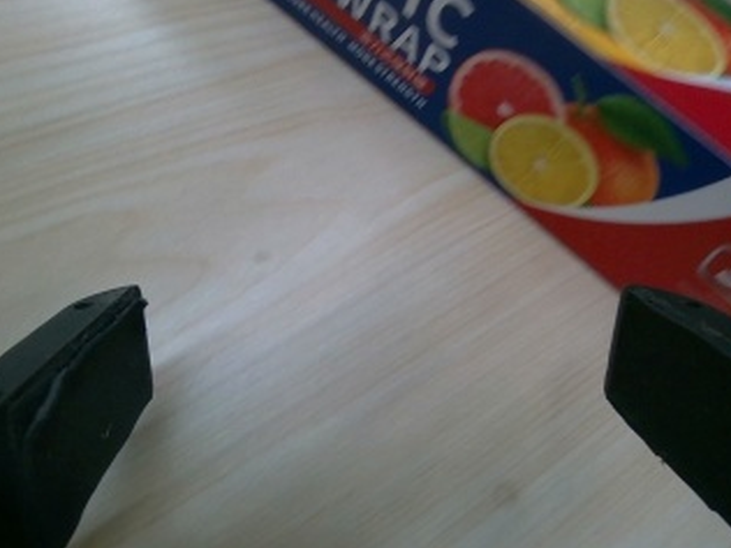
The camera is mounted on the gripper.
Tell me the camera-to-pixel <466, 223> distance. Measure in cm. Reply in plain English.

Maybe 14.2 cm.

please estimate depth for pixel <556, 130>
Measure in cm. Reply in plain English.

Approximately 13.6 cm.

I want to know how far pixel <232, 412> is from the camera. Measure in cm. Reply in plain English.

10.4 cm.

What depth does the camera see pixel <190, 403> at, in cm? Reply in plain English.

Approximately 10.2 cm.

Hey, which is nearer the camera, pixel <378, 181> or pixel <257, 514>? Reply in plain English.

Going with pixel <257, 514>.

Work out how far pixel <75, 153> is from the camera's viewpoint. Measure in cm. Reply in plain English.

Roughly 11.5 cm from the viewpoint.

